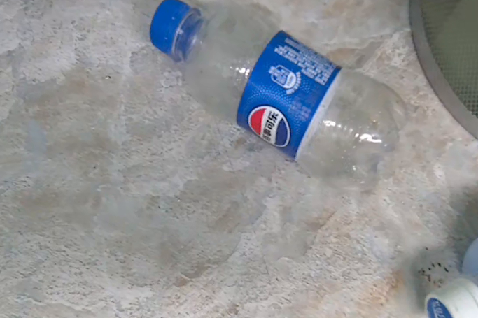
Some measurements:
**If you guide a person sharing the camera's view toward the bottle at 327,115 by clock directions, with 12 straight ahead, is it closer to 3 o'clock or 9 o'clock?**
3 o'clock

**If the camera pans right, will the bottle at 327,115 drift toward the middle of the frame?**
yes

